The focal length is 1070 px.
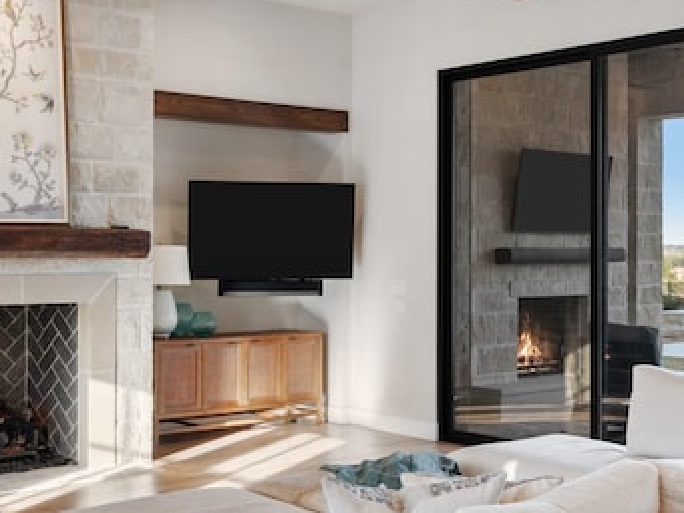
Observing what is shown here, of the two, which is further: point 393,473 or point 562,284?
point 562,284

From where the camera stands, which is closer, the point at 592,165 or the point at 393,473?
the point at 393,473

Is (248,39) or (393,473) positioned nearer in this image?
(393,473)

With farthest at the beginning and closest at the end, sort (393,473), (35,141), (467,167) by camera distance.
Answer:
(467,167) → (35,141) → (393,473)

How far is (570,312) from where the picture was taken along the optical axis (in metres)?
6.57

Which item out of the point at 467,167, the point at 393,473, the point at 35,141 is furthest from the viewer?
the point at 467,167

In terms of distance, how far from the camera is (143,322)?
6343 millimetres

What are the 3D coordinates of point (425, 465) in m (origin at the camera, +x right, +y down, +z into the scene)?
(0.32, 0.80, 4.15)

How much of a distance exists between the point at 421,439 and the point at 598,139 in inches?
92.5

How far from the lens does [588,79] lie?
644 cm

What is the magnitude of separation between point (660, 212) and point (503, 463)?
2.18 metres

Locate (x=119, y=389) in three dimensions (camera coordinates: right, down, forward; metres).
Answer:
(-1.30, 0.78, 6.23)

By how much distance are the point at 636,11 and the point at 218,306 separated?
3526 millimetres

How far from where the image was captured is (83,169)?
19.9 feet

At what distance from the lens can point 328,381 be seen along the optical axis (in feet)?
26.6

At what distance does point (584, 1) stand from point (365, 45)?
191 cm

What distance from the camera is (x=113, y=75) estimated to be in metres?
6.20

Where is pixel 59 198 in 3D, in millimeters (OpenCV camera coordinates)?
(-1574, -325, 5908)

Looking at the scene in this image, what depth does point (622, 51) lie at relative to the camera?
245 inches

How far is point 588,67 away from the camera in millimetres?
6437

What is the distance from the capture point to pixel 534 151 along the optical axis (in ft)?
22.2

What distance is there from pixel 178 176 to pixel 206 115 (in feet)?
2.07

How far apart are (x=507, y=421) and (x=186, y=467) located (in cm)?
211
